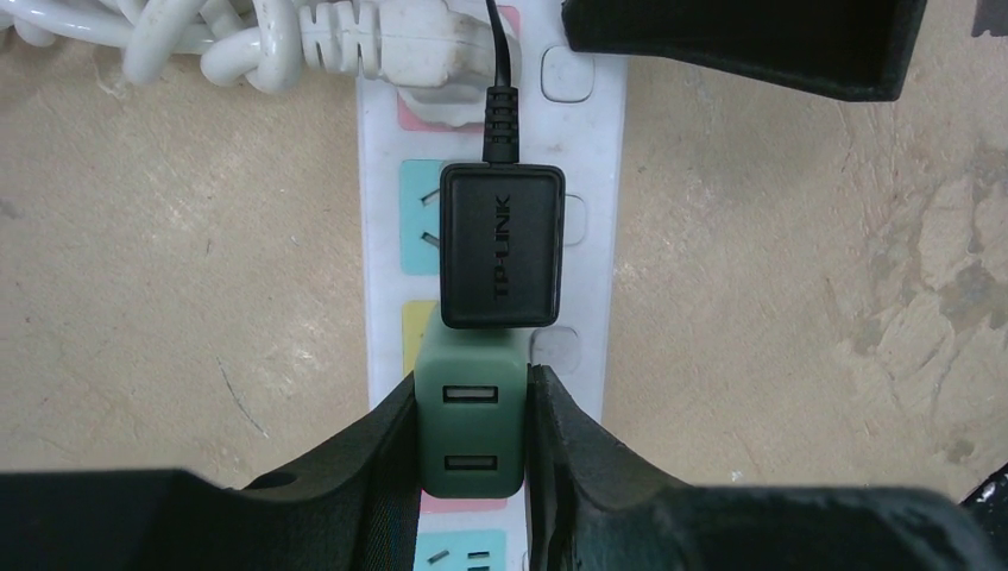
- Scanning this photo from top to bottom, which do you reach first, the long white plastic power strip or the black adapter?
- The long white plastic power strip.
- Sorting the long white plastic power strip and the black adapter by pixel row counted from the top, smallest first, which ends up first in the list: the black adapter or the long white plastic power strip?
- The long white plastic power strip.
